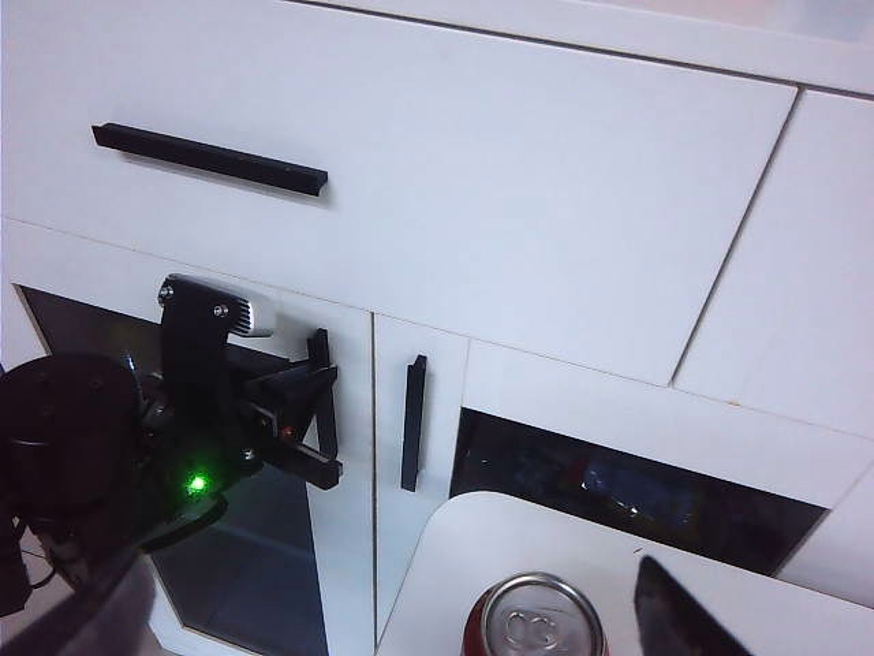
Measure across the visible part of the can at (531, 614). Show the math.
True span ≈ 5.6 cm
Endpoints: (470, 614), (596, 614)
Apparent span = 596 - 470 = 126 px
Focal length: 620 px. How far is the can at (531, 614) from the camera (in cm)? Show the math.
Distance from the camera = focal length × true span / apparent span = 620 × 5.6 / 126 = 27.6 cm
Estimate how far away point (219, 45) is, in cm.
33.2
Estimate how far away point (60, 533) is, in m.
0.294
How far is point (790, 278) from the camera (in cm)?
31.5
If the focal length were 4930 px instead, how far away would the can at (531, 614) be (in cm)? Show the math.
Distance from the camera = focal length × true span / apparent span = 4930 × 5.6 / 126 = 219.1 cm
